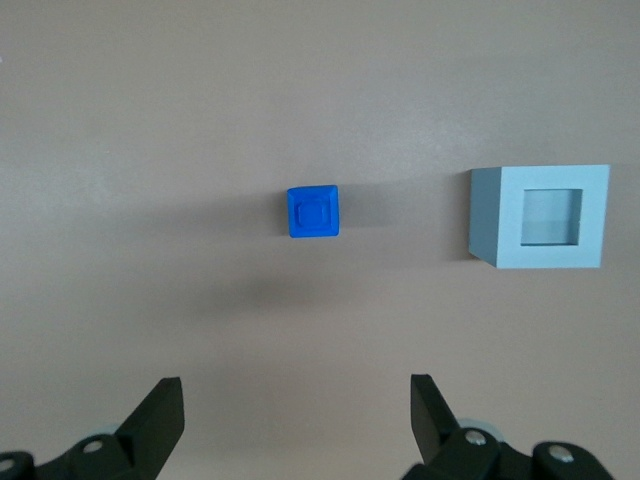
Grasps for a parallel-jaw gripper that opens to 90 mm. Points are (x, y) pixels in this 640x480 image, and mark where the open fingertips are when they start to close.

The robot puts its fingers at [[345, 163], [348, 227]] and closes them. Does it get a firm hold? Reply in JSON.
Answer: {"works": false, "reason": "slips"}

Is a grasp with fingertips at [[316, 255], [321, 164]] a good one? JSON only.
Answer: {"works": true}

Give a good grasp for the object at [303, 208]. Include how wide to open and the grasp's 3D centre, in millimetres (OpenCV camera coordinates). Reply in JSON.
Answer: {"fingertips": [[279, 213], [349, 209]], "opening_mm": 68, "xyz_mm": [-10, -28, 372]}

